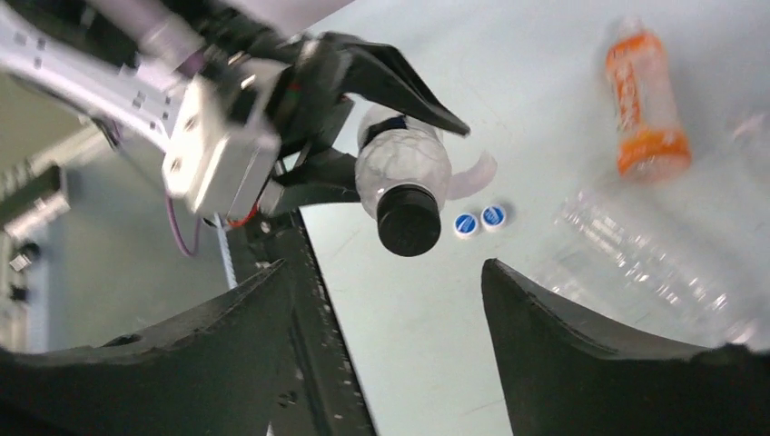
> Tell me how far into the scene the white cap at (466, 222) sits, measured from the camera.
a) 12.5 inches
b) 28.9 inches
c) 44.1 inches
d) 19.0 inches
d
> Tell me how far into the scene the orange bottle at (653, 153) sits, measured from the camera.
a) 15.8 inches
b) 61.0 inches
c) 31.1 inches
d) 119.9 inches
a
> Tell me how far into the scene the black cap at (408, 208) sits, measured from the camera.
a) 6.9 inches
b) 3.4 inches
a
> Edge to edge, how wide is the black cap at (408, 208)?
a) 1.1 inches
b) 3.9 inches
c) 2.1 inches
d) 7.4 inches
a
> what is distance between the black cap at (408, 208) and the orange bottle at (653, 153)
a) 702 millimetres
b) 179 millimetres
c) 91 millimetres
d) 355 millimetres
d
